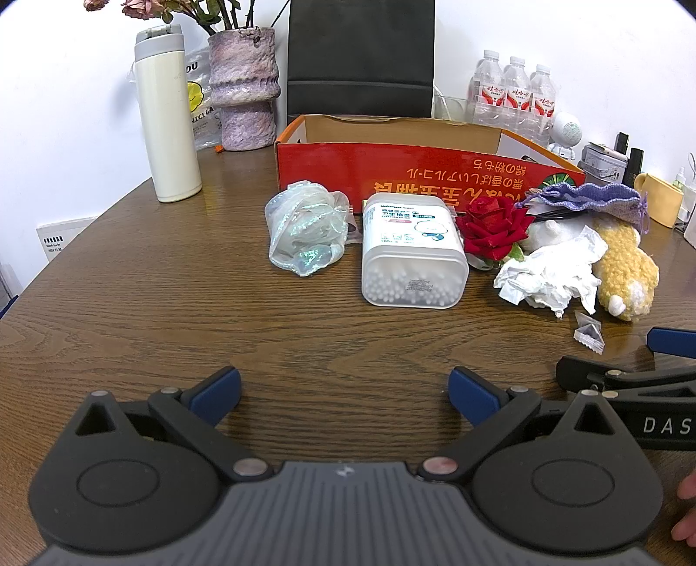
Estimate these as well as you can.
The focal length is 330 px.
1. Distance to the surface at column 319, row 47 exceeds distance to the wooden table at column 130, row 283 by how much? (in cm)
21.0 centimetres
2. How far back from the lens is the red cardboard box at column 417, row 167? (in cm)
27.1 centimetres
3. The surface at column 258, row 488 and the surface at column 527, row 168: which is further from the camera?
the surface at column 527, row 168
